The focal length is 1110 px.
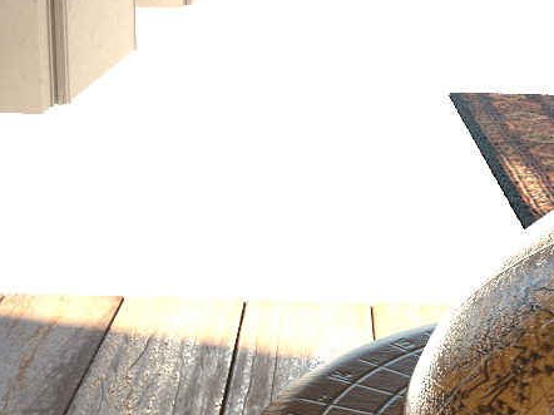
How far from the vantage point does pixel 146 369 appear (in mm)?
3975

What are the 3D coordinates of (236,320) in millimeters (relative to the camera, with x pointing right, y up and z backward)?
(-161, -449, -4431)

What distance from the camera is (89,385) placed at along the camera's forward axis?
3.84 m

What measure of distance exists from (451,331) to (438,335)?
5 centimetres

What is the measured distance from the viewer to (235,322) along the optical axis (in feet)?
14.5

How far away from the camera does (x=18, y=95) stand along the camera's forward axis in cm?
835

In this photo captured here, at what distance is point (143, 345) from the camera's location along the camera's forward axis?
4.18m

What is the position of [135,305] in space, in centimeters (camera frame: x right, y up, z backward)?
(-58, -40, -458)

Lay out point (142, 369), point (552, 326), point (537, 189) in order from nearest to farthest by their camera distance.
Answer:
point (552, 326)
point (142, 369)
point (537, 189)

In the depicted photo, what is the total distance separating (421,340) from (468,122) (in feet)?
21.9

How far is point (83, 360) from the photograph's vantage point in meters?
4.04

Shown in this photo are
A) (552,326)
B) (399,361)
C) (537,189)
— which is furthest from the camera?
(537,189)

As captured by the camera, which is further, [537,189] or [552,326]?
[537,189]

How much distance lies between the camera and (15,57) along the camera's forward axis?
8.28 m

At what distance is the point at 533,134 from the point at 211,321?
411 cm

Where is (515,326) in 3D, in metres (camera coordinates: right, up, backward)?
(0.24, -0.12, -1.12)

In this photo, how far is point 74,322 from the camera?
4.39 meters

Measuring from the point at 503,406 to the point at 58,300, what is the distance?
3731 millimetres

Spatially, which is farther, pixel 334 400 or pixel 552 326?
pixel 334 400

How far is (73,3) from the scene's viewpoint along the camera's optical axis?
8.91 metres

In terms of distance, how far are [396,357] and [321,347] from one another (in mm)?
2556

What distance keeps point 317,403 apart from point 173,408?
7.38 feet
